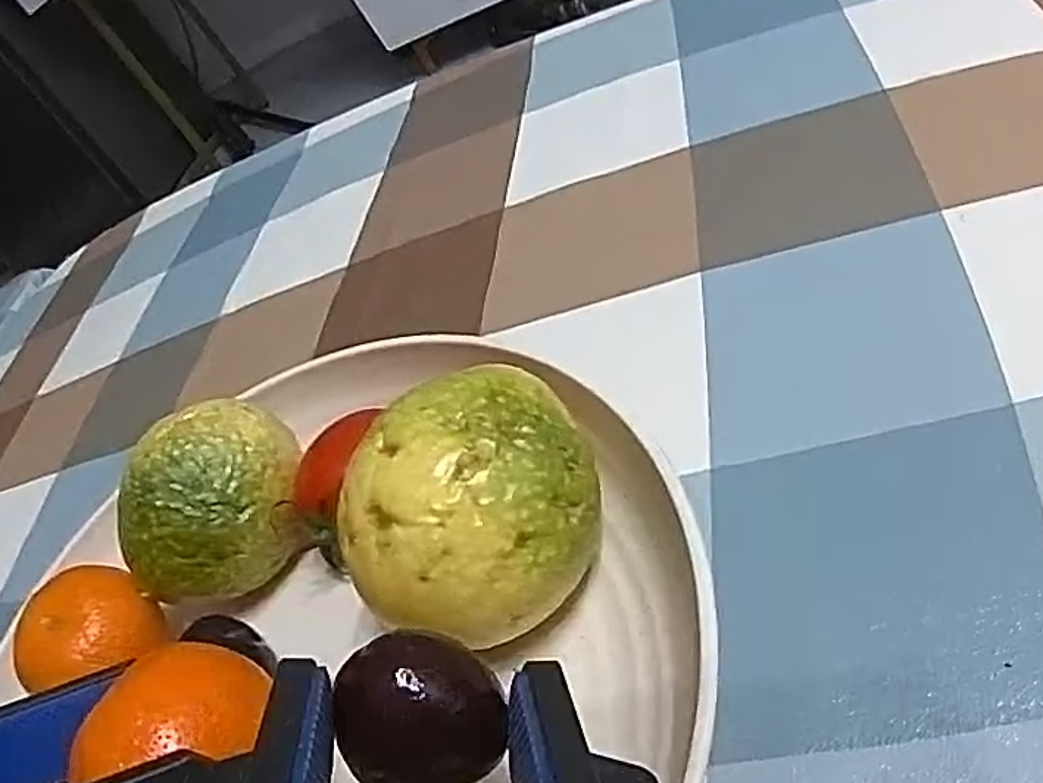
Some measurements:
[INFO] grip width for the green fruit @ x=475, y=486 (inches): 1.9
